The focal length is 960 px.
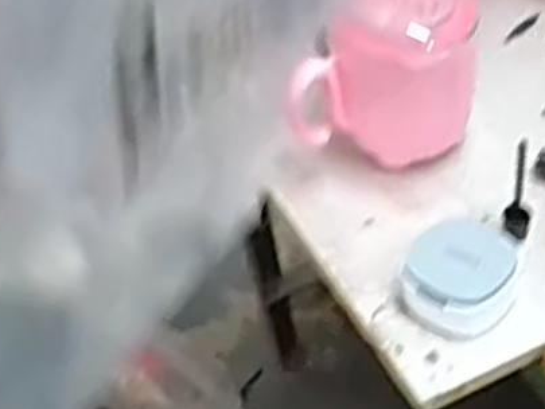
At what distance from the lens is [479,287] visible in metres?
0.460

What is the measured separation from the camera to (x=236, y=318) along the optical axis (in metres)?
1.396

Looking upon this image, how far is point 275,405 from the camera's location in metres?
1.303

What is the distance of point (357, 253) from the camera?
516 mm

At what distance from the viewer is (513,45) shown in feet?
2.044

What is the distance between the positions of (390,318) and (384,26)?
0.148 metres

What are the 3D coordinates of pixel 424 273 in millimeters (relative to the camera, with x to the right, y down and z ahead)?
(74, 34, 465)

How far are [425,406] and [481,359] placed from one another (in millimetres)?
37

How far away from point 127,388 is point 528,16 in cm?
43.4

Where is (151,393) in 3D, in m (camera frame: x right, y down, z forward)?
(-0.101, 0.159, 0.811)

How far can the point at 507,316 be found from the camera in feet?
1.540

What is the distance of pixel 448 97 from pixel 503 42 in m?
0.127

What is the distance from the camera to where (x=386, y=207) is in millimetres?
539

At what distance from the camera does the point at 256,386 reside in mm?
1337

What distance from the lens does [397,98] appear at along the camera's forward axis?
19.96 inches

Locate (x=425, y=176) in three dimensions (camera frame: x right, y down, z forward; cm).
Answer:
(8.8, -1.6, 55.2)

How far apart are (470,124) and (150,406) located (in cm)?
38.4
